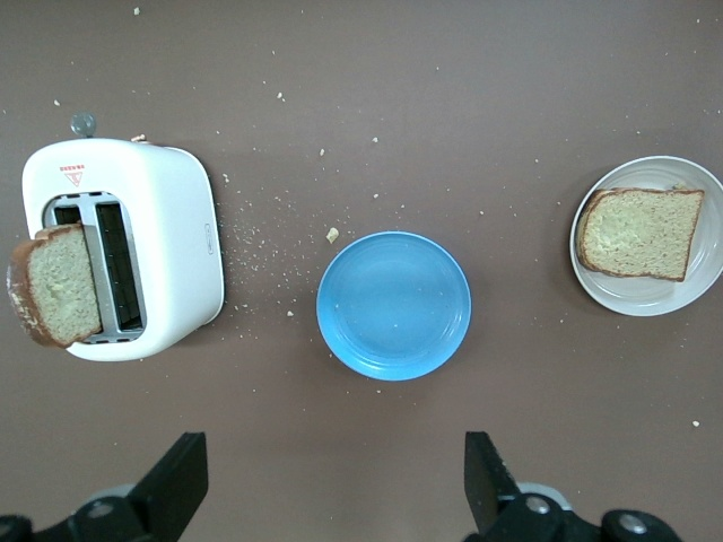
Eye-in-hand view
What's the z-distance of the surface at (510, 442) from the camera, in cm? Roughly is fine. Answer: Looks like 62 cm.
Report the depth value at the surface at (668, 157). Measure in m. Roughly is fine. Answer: It's 0.52 m away.
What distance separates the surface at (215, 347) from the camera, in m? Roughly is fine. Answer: About 0.61 m.
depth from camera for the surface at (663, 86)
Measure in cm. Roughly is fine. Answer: 52 cm from the camera.
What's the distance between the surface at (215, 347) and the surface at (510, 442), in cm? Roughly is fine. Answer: Looks like 44 cm.
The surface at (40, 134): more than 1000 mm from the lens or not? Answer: No.
